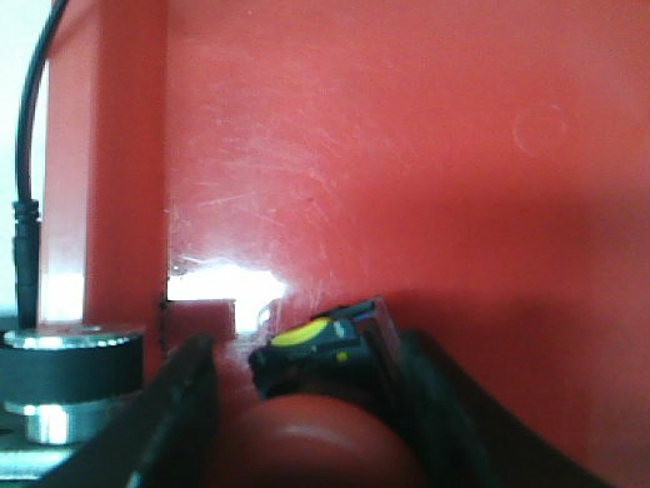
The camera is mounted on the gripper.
In this image, pixel <596, 392> is behind pixel <324, 357> by roughly 0.058 m.
Relative to the camera, pixel <348, 51> sits at a depth of 0.190 m.
The camera is separated from pixel <295, 367> by 0.128 m.
The camera is separated from pixel <286, 417> by 0.096 m.
The distance between the lens and pixel <565, 243> is 0.186 m.
Looking through the camera, pixel <54, 309> is about 0.155 m away.
The Euclidean distance from pixel <348, 51> to pixel <596, 392> measures 0.125 m.
The Euclidean distance from pixel <54, 309> to pixel <565, 243> measures 0.144 m.
